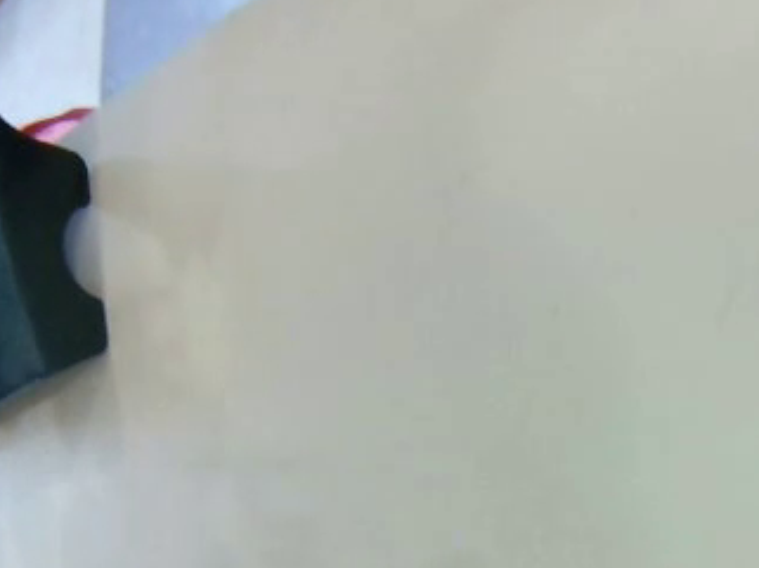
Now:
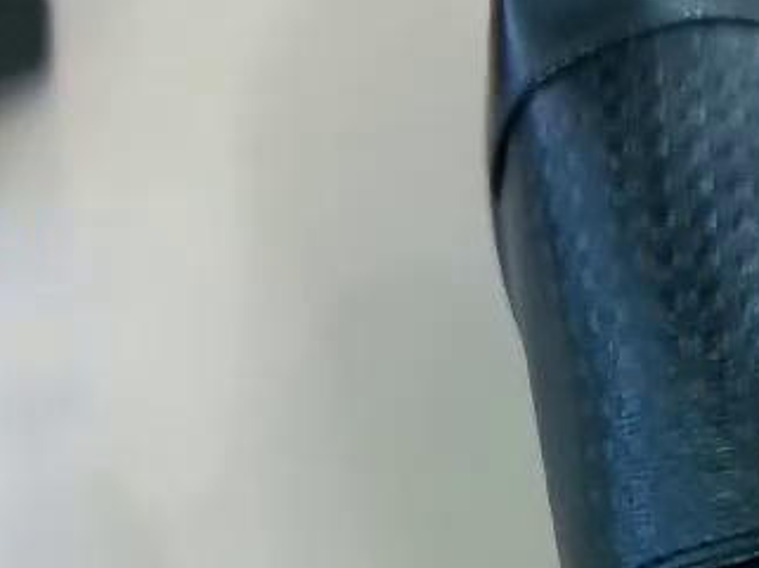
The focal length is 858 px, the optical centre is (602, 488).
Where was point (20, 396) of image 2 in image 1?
[106, 536]
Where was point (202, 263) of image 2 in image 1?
[185, 462]
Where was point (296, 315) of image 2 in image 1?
[226, 489]
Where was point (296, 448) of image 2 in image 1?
[232, 560]
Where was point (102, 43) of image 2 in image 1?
[131, 337]
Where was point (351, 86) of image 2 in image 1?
[238, 365]
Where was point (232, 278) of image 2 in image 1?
[199, 469]
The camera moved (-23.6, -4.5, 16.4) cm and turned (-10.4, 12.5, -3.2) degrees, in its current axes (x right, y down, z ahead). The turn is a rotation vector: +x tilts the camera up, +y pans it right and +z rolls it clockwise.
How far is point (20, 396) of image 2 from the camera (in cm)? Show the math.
In image 1: (106, 536)
Lens distortion: too large to triangulate
Depth by eye ≈ 31.1 cm
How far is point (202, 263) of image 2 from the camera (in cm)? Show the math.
In image 1: (185, 462)
Lens distortion: too large to triangulate
Depth by eye ≈ 27.5 cm
